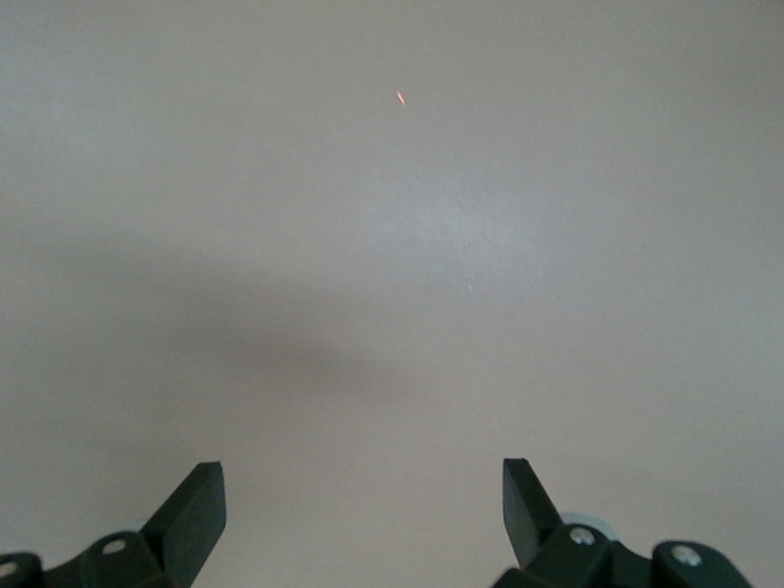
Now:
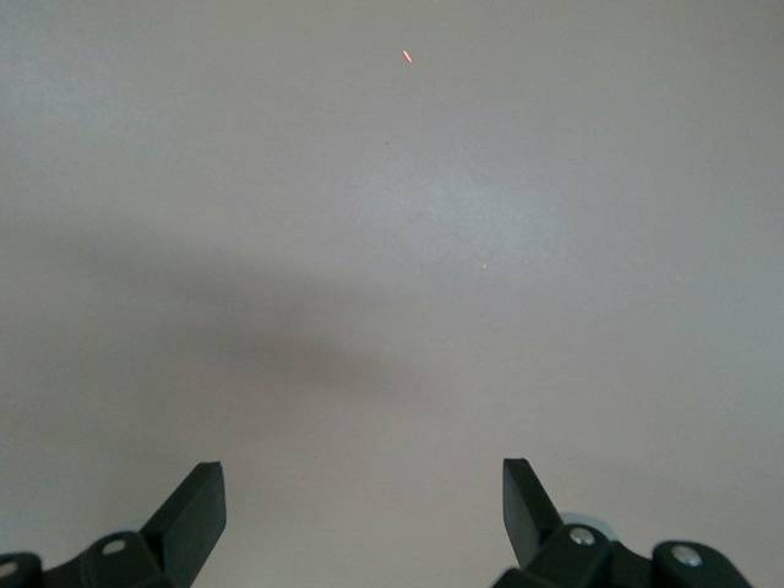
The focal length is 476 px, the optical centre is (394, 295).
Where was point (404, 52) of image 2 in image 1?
[398, 94]
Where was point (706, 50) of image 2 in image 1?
[668, 95]
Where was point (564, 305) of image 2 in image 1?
[543, 323]
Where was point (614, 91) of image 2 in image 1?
[587, 130]
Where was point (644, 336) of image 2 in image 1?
[616, 351]
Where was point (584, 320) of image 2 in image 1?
[562, 336]
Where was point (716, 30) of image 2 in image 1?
[676, 77]
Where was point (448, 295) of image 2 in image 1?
[438, 314]
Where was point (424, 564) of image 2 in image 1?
[415, 562]
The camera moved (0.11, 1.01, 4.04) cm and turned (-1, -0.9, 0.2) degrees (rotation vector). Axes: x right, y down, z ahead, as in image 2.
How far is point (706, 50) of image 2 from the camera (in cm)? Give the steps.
Same point in image 1: (668, 95)
Lens distortion: small
Corrected for the turn = (668, 95) rotated by (1, 0.9, -0.2) degrees = (679, 82)
Parallax in y = 82 - 50 = 32 px
Pixels from centre = 82 - 295 = -213 px
Depth = (focal length · move down - pixels from centre · move ahead) / parallax = (476 · 1.01 - (-213) · 4.04) / 32 = (480.76 - (-860.52)) / 32 = 1341.28 / 32 = 41.9 cm
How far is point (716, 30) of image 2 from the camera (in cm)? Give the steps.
Same point in image 1: (676, 77)
Lens distortion: small
Corrected for the turn = (676, 77) rotated by (1, 0.9, -0.2) degrees = (688, 64)
Parallax in y = 64 - 30 = 34 px
Pixels from centre = 64 - 295 = -231 px
Depth = (focal length · move down - pixels from centre · move ahead) / parallax = (476 · 1.01 - (-231) · 4.04) / 34 = (480.76 - (-933.24)) / 34 = 1414 / 34 = 41.6 cm
